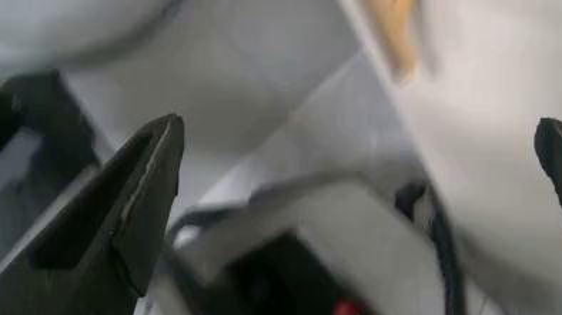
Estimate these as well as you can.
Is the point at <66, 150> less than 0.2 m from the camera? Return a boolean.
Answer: False
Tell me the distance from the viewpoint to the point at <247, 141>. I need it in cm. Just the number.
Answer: 99.5
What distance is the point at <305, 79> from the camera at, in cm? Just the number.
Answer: 93.8
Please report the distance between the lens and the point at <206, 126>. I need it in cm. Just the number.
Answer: 92.0
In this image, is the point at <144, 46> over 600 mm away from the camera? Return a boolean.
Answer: True
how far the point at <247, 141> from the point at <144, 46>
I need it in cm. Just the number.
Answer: 31.7
